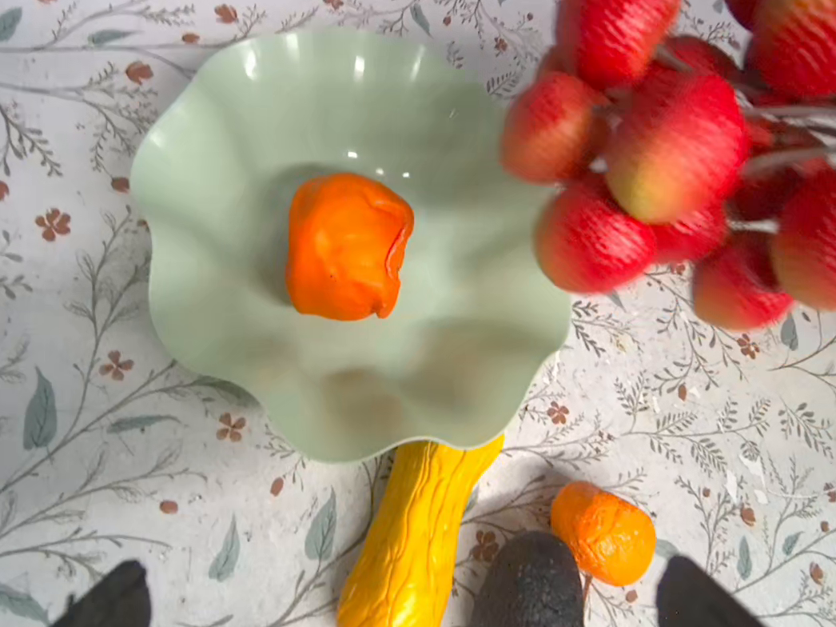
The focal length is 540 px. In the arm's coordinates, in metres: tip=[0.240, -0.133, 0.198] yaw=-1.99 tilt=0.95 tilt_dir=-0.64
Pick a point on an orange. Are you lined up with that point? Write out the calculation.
Orange: pixel (606, 529)
Going straight down, the gripper lands at: (280, 572)
Error right in the image ≈ 0.151 m
Error up in the image ≈ 0.017 m
Image right, in the arm's axes = (cos(yaw), sin(yaw)) = (cos(-1.99), sin(-1.99)) = (-0.407, -0.913)
Image up, in the arm's axes = (-sin(yaw), cos(yaw)) = (0.913, -0.407)
Move = error right × image right + error up × image up = 0.151 × (-0.407, -0.913) + 0.017 × (0.913, -0.407) = (-0.046, -0.145) m
New position = tip + move = (0.240, -0.133) + (-0.046, -0.145) = (0.194, -0.278) m
Length of the move = √((-0.046)² + (-0.145)²) = 0.152 m
Lined up (within 0.02 m)? 0.152 ≥ 0.02, so no
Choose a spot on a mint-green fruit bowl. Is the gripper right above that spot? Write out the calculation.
Mint-green fruit bowl: pixel (302, 105)
Going straight down, the gripper lands at: (280, 572)
Error right in the image ≈ -0.013 m (measured in the arm's xy plane; from this camera angle, the point appears right of the landing spot)
Error up in the image ≈ 0.225 m
Image right, in the arm's axes = (cos(yaw), sin(yaw)) = (cos(-1.99), sin(-1.99)) = (-0.407, -0.913)
Image up, in the arm's axes = (-sin(yaw), cos(yaw)) = (0.913, -0.407)
Move = error right × image right + error up × image up = -0.013 × (-0.407, -0.913) + 0.225 × (0.913, -0.407) = (0.211, -0.080) m
New position = tip + move = (0.240, -0.133) + (0.211, -0.080) = (0.451, -0.213) m
Length of the move = √(0.211² + (-0.080)²) = 0.226 m
Lined up (within 0.02 m)? 0.226 ≥ 0.02, so no
